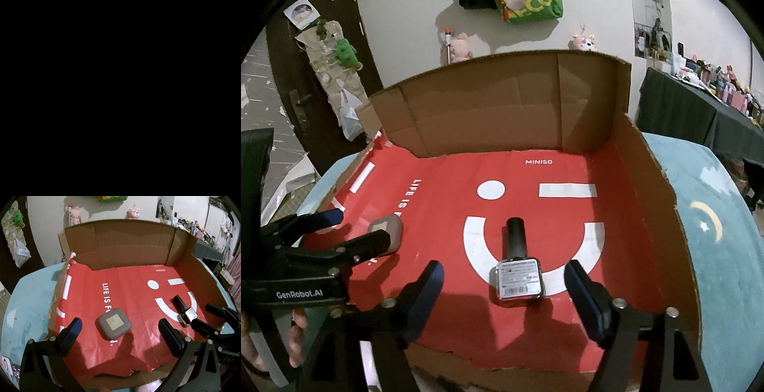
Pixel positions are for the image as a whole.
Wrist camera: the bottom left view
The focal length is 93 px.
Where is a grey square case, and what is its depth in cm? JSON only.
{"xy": [114, 325], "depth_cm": 14.2}
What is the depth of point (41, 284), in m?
0.225
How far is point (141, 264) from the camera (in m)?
0.264
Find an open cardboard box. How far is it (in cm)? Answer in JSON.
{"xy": [120, 246], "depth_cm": 21.0}
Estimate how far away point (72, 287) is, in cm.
17.7
